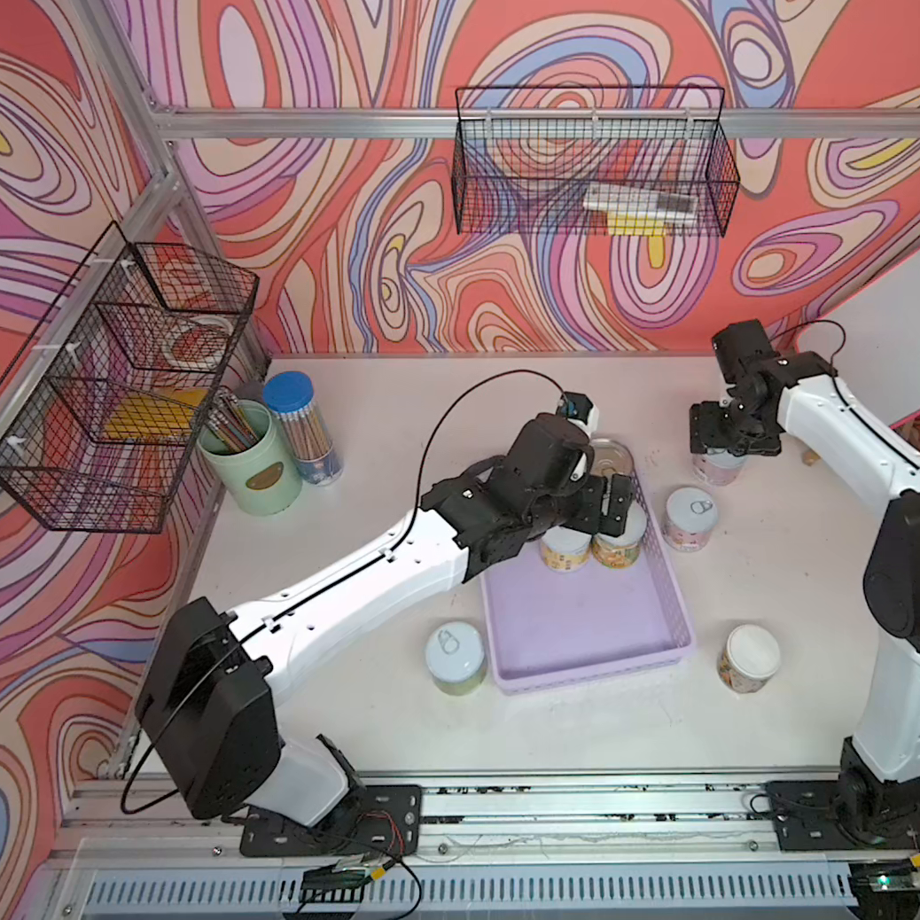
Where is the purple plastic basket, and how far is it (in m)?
(546, 627), 0.903 m
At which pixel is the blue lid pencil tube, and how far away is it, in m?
(290, 395), 0.907 m
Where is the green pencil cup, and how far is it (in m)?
(245, 450), 0.915 m
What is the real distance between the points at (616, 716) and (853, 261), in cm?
83.3
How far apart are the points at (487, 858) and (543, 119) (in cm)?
92.1
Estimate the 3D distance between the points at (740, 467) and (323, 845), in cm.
69.5
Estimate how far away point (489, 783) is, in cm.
78.6
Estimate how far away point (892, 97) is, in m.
0.906
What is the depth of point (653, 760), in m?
0.807
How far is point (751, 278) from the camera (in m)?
1.146
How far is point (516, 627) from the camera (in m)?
0.896
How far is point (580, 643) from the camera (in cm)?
90.4
